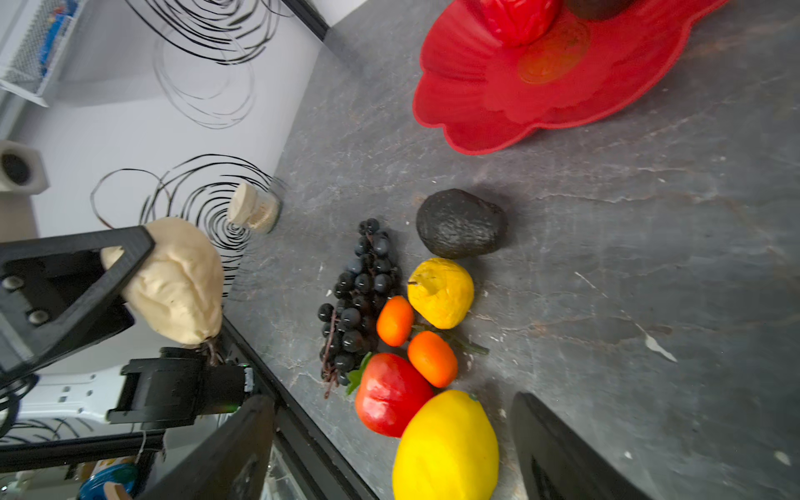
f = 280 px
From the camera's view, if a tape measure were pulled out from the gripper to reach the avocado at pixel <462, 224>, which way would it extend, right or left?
right

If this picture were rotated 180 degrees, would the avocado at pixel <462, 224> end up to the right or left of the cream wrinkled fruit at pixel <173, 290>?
left

